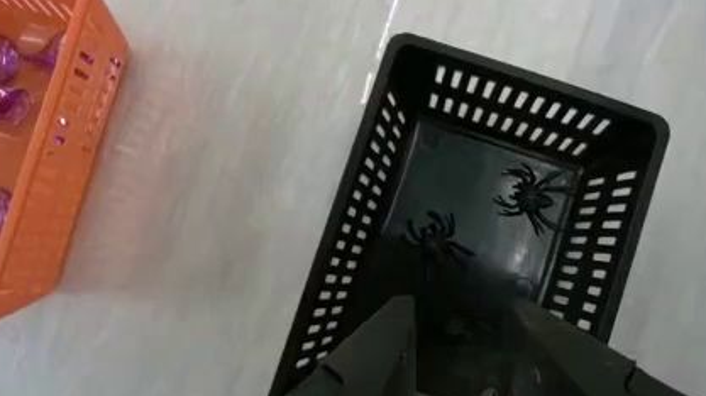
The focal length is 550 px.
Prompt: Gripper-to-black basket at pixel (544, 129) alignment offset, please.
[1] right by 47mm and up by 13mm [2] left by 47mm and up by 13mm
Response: 1

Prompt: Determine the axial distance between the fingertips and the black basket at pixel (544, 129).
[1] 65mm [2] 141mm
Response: 2

